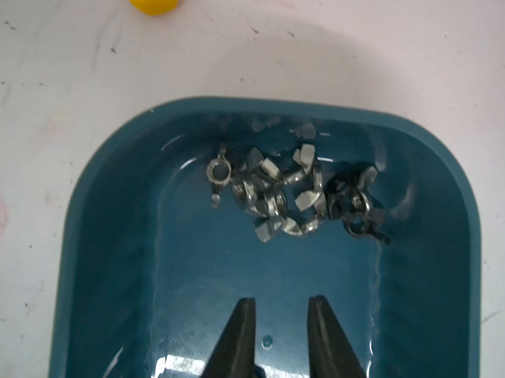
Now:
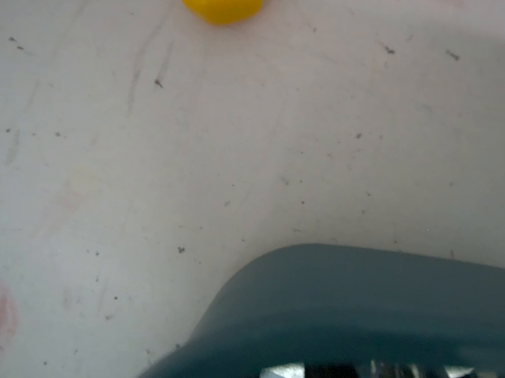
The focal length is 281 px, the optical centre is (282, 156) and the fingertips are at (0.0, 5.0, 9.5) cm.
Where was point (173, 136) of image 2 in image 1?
[124, 83]
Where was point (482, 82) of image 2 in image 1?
[308, 48]
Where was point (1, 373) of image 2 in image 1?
out of view
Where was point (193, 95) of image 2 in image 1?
[136, 57]
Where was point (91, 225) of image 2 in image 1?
[66, 144]
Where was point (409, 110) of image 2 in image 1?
[270, 64]
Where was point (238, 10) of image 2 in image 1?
[163, 5]
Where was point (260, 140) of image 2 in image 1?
[181, 83]
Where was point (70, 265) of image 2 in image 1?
[50, 173]
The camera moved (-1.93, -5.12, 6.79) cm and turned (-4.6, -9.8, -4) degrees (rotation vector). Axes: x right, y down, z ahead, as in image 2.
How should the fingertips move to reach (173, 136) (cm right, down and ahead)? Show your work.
In image 1: (124, 83)
Lens distortion: small
Corrected for the turn = (124, 83) rotated by (4.6, 9.8, 4) degrees = (185, 56)
Disparity in y = 56 - 136 = -80 px
Pixels from centre = 56 - 156 = -100 px
Depth = (focal length · move down - pixels from centre · move ahead) / disparity = (281 · (-5.12) - (-100) · 6.79) / (-80) = (-1438.72 - (-679)) / (-80) = -759.72 / (-80) = 9.5 cm
Right of the camera = (x - centre x) · depth / focal length = (173 - 282) · 9.5 / 281 = -3.7 cm
Down from the camera = (y - centre y) · depth / focal length = (136 - 156) · 9.5 / 281 = -0.7 cm
From the fingertips = (right, down, depth) - fingertips = (-3.7, -0.7, 9.5) - (0.0, 5.0, 9.5) = (-3.7, -5.7, 0.0) cm
Between the fingers? no
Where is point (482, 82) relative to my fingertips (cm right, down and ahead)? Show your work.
In image 1: (308, 48)
Lens distortion: small
Corrected for the turn = (308, 48) rotated by (4.6, 9.8, 4) degrees = (369, 21)
Disparity in x = 369 - 482 = -113 px
Pixels from centre = 369 - 282 = 87 px
Depth = (focal length · move right - pixels from centre · move ahead) / disparity = (281 · (-1.93) - 87 · 6.79) / (-113) = (-542.33 - 590.73) / (-113) = -1133.06 / (-113) = 10.0 cm
Right of the camera ≈ 7.2 cm
Down from the camera ≈ -2.5 cm
From the fingertips = (right, down, depth) - fingertips = (7.2, -2.5, 10.0) - (0.0, 5.0, 9.5) = (7.2, -7.5, 0.5) cm
Between the fingers? no
